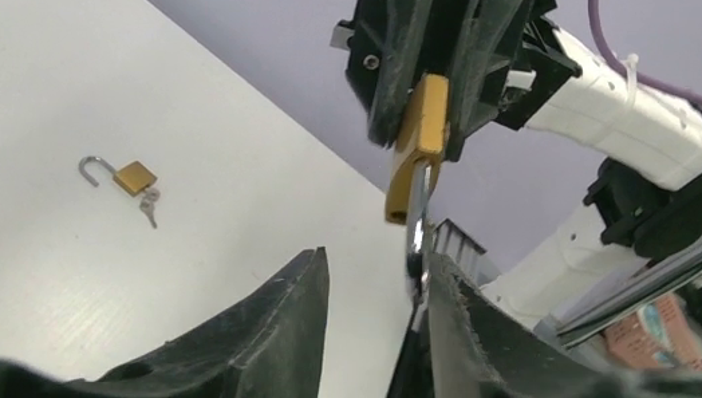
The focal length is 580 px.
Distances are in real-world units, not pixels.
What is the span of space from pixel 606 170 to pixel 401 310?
14.64 inches

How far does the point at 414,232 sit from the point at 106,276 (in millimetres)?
509

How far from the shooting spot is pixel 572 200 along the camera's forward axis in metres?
0.900

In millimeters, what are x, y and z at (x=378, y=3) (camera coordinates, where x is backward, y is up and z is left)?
(-231, 78, -11)

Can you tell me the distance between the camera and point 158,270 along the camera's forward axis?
0.625 m

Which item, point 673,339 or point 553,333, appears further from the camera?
point 673,339

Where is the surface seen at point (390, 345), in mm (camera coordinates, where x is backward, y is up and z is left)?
(-753, -189, -53)

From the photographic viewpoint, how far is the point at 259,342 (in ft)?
0.284

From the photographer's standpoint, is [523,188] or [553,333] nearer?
[523,188]

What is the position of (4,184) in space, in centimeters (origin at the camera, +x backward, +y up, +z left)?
(-58.3, 1.4, 33.1)

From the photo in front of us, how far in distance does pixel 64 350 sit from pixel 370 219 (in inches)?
18.39

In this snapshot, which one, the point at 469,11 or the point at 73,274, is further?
the point at 73,274

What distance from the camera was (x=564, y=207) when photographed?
91.1cm

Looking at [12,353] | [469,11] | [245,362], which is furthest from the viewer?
[12,353]

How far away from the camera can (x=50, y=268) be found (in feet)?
1.839

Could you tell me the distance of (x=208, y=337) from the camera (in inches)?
3.60

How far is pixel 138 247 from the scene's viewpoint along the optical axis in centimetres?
62.7

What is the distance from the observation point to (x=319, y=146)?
3.023ft

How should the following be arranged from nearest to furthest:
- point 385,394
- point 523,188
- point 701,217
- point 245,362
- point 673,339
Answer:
point 245,362
point 701,217
point 385,394
point 523,188
point 673,339

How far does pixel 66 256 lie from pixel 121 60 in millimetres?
309

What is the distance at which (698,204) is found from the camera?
45.3 cm

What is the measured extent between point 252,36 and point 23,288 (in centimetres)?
52.7

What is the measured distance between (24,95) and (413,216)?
63.6 centimetres
